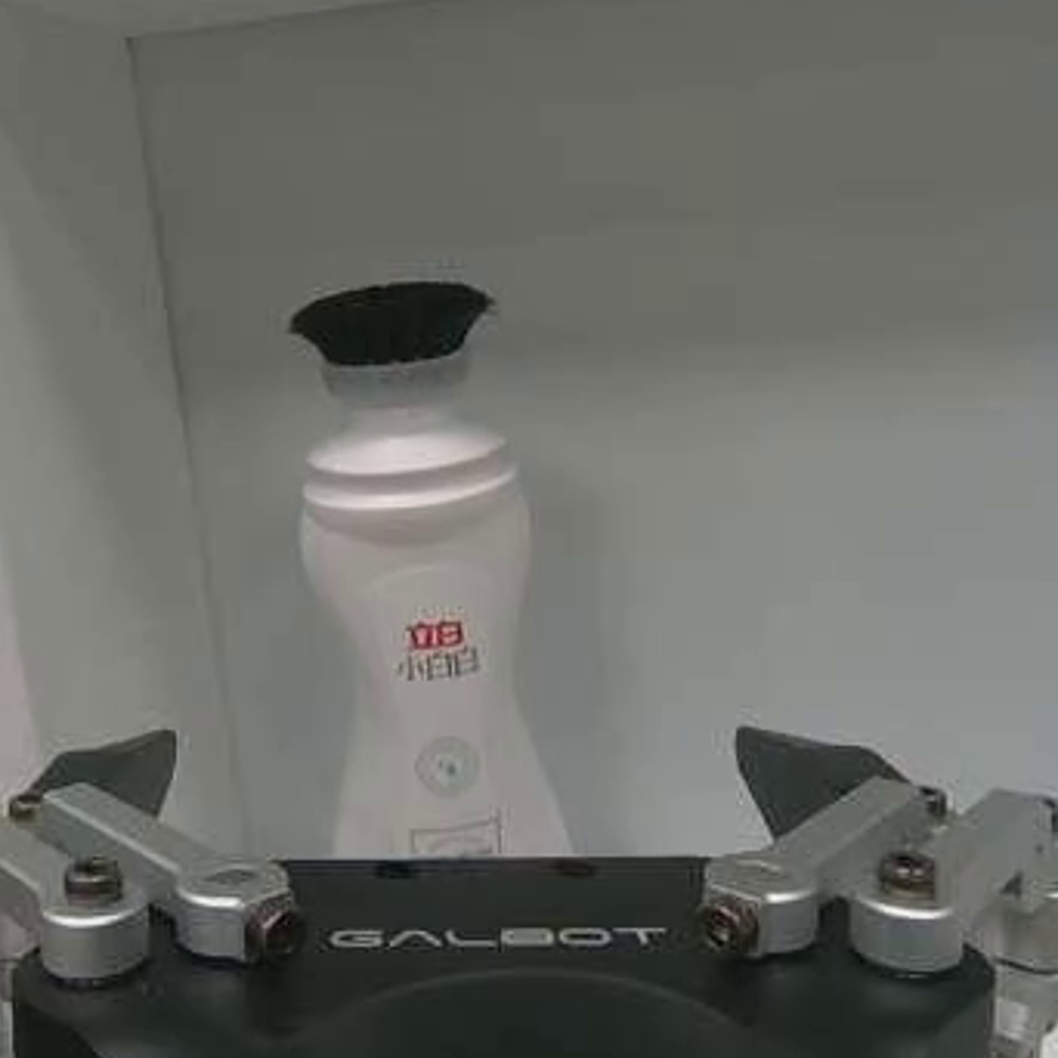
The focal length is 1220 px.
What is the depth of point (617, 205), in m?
0.268
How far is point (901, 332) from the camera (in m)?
0.264
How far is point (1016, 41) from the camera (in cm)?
24.7
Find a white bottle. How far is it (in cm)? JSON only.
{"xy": [412, 518], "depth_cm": 21.4}
